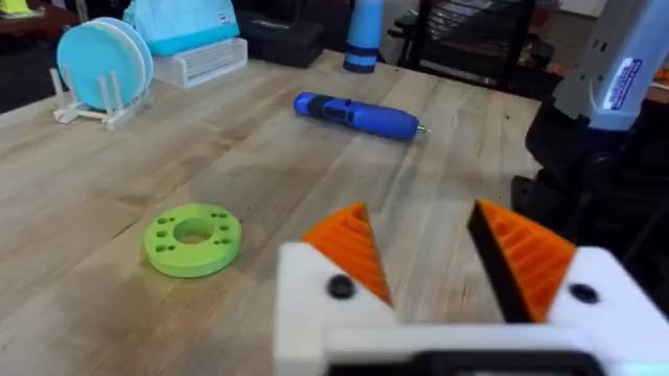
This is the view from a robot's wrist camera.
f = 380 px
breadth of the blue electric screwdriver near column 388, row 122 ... 42mm.
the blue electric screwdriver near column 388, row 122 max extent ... 231mm.
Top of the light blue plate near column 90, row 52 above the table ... 113mm.
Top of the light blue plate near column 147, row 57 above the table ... 120mm.
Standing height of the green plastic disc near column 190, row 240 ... 21mm.
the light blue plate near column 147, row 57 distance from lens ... 569mm.
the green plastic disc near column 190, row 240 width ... 88mm.
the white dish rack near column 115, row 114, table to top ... 52mm.
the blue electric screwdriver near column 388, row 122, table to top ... 41mm.
